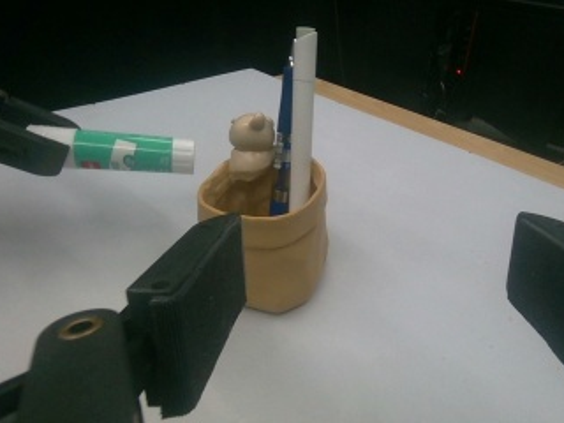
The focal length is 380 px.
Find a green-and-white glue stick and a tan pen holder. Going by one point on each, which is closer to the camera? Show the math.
Green-and-white glue stick: pixel (101, 150), depth ≈ 24.3 cm
Tan pen holder: pixel (286, 240), depth ≈ 20.1 cm
Comparison: 20.1 < 24.3
Closer to the camera: tan pen holder
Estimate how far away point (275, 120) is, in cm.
47.8
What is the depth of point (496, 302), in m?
0.255
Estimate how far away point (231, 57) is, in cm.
128.2
